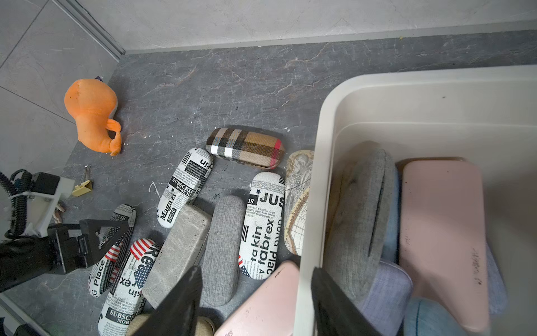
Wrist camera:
Is 60 cm more than the distance from the fingertips to the plaid case at x=250, y=148? Write 1 for yes and 0 for no.
1

Is 40 cm more than the distance from the fingertips to the cream rectangular plastic tub at x=463, y=112? Write 1 for yes and 0 for no.
1

